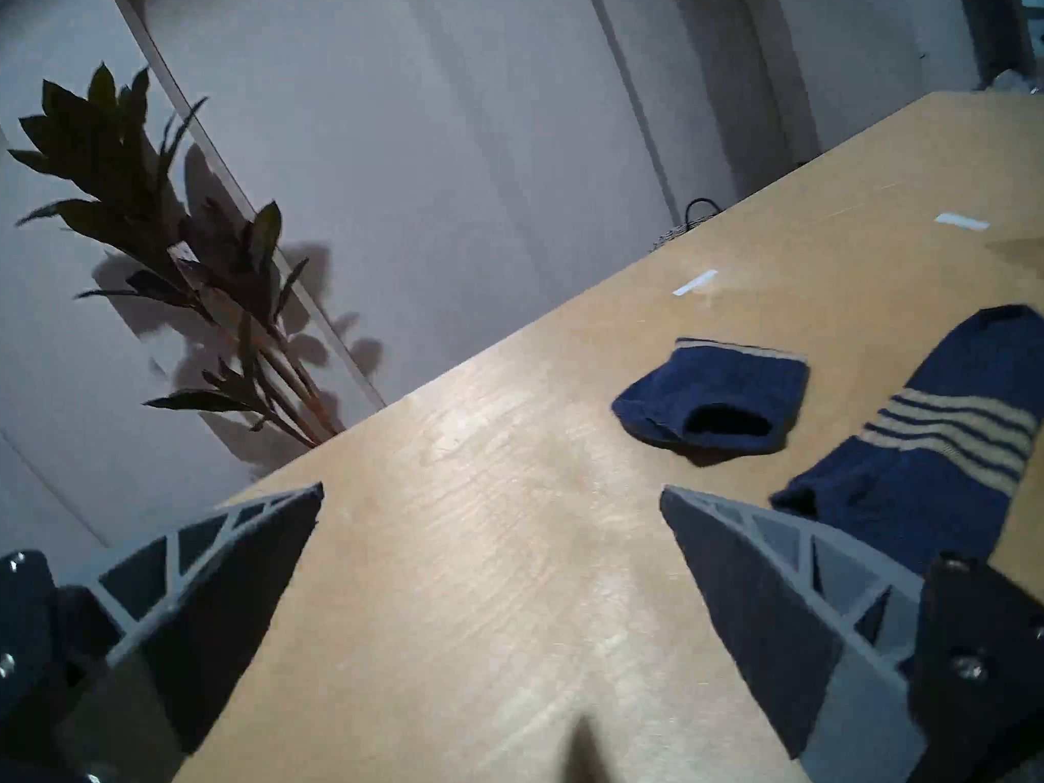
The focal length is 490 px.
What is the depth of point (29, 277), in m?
1.425
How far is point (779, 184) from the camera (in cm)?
53.3
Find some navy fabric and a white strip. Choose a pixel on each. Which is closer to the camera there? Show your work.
Navy fabric: at (730, 397), depth: about 25.6 cm
White strip: at (975, 404), depth: about 19.8 cm
Compare the depths: 19.8 < 25.6
Closer to the camera: white strip
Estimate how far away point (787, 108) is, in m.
1.949
